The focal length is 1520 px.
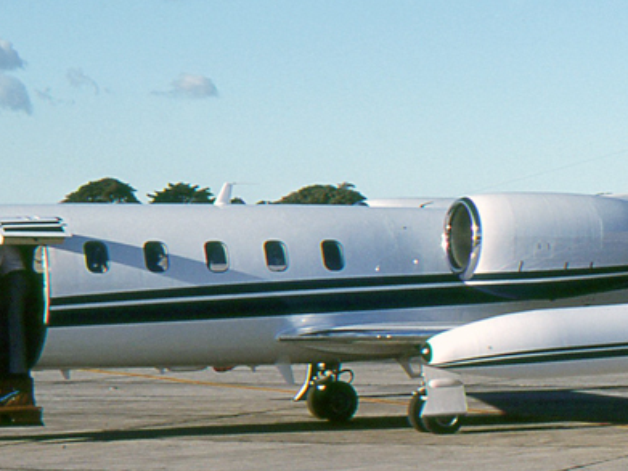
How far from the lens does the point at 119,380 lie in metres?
28.2

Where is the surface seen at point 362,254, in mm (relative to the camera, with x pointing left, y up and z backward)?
(-611, -246, -19227)

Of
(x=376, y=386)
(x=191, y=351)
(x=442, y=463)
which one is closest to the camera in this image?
(x=442, y=463)

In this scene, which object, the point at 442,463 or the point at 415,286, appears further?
the point at 415,286

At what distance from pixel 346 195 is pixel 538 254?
53.4ft

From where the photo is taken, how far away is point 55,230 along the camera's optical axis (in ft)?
56.4

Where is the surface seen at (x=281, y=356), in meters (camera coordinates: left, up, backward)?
(0.40, -1.51, -18.96)

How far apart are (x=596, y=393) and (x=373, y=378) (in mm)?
6108

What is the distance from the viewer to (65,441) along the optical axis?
17.7 meters

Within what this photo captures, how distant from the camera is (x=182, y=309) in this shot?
59.1 feet

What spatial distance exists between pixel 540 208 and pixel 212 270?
4.45m

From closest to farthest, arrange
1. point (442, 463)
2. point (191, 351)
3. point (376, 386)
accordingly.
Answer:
point (442, 463) → point (191, 351) → point (376, 386)

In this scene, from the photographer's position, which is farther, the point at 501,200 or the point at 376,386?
the point at 376,386

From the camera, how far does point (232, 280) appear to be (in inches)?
723

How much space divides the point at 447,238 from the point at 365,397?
521 cm

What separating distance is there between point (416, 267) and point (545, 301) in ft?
5.88

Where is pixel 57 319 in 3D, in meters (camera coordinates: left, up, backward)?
(2.94, -0.96, -17.40)

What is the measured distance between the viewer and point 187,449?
55.0 ft

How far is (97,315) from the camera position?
1757cm

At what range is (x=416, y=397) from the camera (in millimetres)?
17980

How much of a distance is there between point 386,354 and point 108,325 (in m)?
3.60

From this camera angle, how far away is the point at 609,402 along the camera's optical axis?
22.2m
